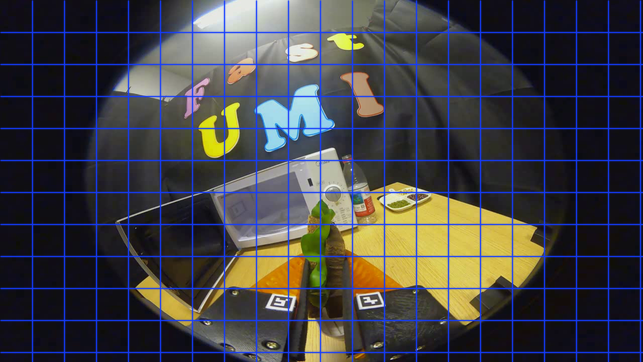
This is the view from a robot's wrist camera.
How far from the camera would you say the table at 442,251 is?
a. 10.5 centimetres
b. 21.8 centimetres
b
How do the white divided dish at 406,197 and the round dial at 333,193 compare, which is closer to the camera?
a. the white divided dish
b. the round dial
b
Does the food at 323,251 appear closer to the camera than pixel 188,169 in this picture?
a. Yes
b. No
a
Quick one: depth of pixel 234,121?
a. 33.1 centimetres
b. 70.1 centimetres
b
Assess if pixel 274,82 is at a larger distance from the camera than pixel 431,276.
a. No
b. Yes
b
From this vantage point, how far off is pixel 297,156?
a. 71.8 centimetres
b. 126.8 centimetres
a
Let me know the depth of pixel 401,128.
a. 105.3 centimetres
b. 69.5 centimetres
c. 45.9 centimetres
b
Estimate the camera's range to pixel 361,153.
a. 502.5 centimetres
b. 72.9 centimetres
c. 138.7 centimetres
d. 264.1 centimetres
b
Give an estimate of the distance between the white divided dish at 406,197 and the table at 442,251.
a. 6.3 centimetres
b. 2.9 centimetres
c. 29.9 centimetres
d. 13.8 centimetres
c
